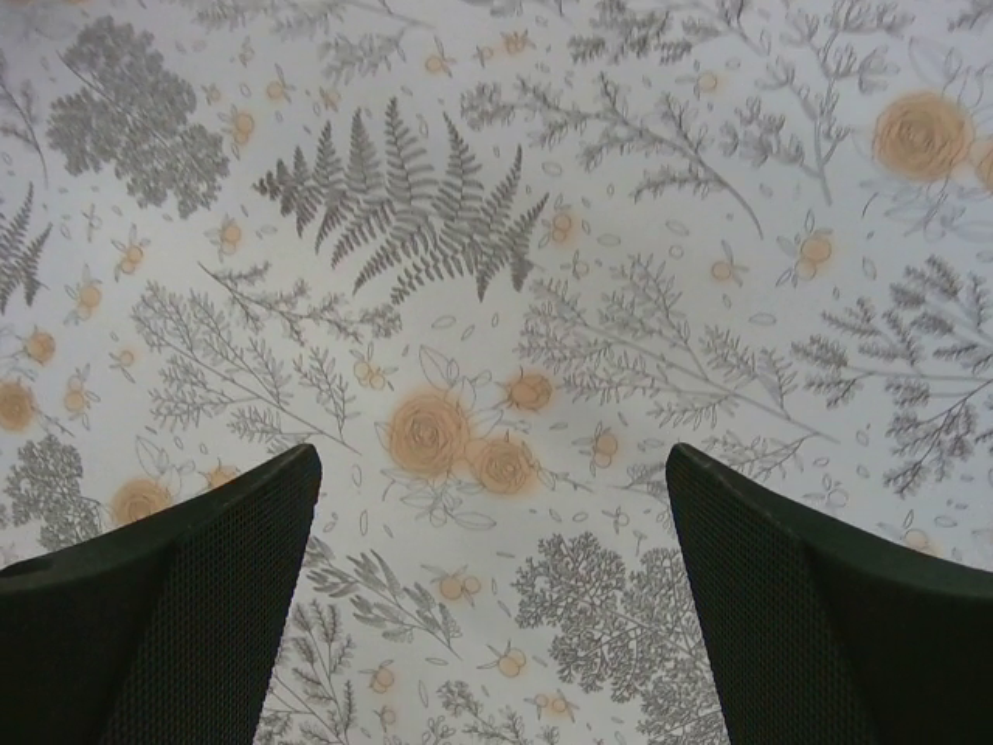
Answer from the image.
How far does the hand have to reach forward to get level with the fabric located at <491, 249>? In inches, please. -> Counting only the direction the gripper points, the fabric located at <491, 249> is ahead of the jaw tips by 6.4 inches.
